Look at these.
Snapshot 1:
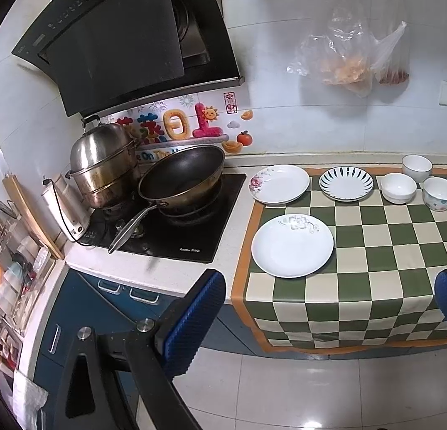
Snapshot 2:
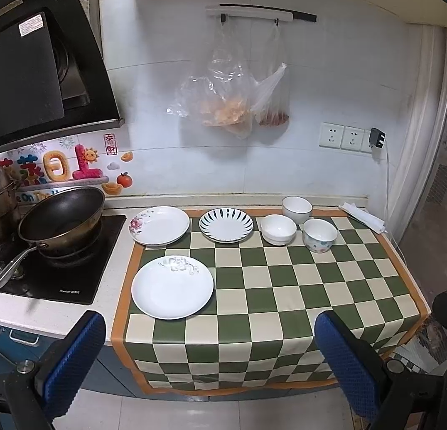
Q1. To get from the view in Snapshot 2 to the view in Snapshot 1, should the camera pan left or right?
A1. left

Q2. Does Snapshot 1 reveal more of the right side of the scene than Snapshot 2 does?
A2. no

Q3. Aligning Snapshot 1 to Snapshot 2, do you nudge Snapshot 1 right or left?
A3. left

